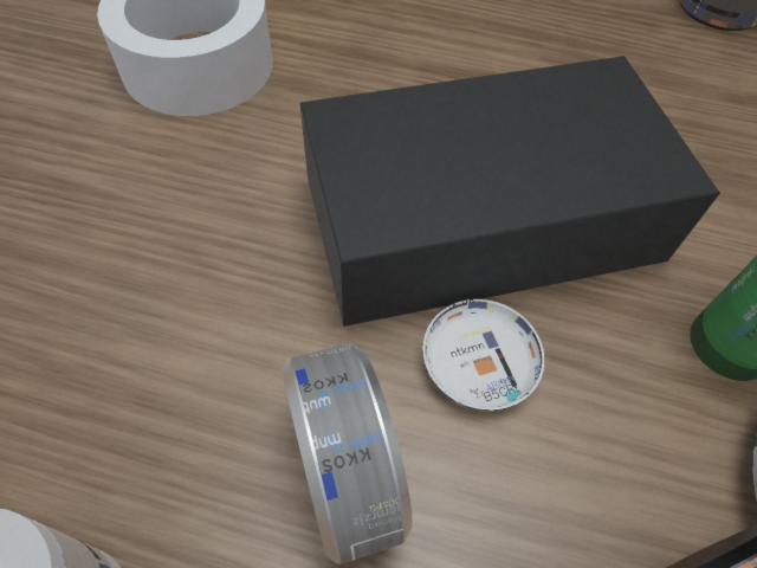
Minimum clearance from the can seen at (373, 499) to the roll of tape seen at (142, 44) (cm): 22.3 centimetres
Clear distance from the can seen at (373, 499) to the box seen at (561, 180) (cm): 3.6 centimetres
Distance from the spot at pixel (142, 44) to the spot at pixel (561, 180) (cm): 27.3 centimetres
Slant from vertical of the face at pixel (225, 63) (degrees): 0 deg
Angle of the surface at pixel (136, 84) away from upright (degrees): 1 deg
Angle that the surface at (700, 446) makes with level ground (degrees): 0 deg
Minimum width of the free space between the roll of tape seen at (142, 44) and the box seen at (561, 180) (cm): 8.6 centimetres
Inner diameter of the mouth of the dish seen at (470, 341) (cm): 6.1 centimetres
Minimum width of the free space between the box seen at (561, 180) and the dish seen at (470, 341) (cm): 0.5 centimetres
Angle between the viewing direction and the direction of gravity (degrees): 32 deg
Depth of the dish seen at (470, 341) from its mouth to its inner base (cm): 1.0 centimetres
